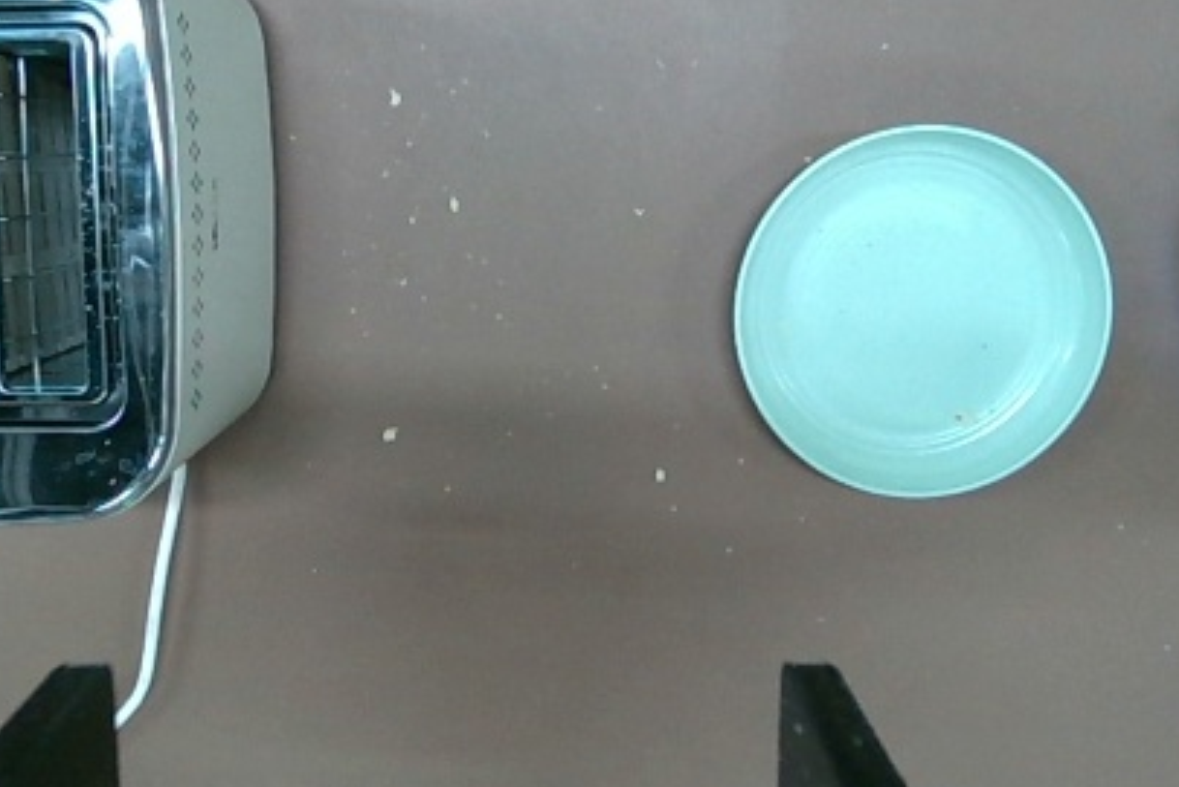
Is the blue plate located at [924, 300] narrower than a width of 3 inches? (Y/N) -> N.
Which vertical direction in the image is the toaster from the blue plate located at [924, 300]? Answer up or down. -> up
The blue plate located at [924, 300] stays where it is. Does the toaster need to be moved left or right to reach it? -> right
